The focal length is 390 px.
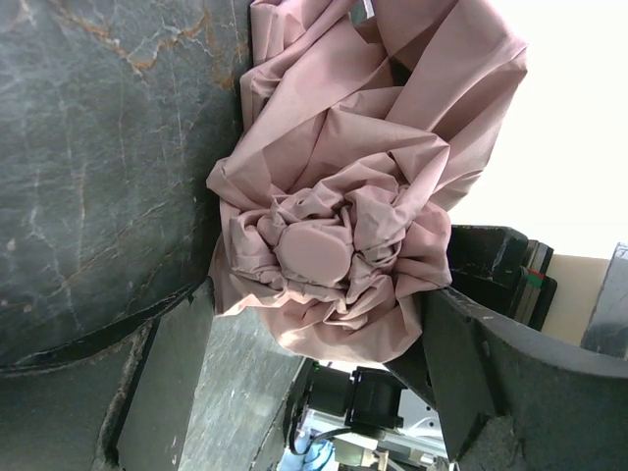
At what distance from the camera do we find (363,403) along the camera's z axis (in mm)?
512

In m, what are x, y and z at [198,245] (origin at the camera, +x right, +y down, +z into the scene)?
(-0.047, 0.004, 0.149)

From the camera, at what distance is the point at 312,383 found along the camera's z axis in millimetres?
537

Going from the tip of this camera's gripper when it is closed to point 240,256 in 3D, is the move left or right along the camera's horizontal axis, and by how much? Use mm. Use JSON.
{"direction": "left", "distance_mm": 24}

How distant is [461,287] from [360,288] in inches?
1.75

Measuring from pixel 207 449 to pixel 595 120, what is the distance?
0.828 metres

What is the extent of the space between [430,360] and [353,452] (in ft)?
3.476

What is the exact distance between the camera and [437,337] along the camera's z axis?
4.87 inches

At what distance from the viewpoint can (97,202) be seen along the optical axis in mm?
92

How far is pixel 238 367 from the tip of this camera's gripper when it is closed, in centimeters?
11.9

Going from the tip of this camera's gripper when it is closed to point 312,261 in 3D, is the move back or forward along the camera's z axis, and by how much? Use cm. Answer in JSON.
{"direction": "back", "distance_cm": 2.6}

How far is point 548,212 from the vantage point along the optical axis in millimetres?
762

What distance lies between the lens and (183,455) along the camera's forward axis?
180 mm

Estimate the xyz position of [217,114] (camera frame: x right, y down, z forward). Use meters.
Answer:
(-0.037, -0.045, 0.140)

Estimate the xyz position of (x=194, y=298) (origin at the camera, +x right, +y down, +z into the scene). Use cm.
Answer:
(-4.1, 2.0, 12.5)

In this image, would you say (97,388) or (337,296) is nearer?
(97,388)

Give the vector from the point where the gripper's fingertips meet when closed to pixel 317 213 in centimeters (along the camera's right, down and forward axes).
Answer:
(0.1, -2.7, -2.1)

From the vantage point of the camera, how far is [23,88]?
0.223ft

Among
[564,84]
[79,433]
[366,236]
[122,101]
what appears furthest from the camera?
[564,84]

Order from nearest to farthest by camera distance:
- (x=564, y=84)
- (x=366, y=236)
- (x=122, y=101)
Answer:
(x=122, y=101), (x=366, y=236), (x=564, y=84)

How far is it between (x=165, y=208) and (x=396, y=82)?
10.9 cm

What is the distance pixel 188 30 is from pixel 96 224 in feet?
0.205

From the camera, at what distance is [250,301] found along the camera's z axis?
0.457ft

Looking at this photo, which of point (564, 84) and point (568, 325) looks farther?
point (564, 84)

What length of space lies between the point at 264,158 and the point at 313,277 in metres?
0.047

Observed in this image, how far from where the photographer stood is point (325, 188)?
12.9 cm

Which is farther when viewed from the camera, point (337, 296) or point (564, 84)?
point (564, 84)
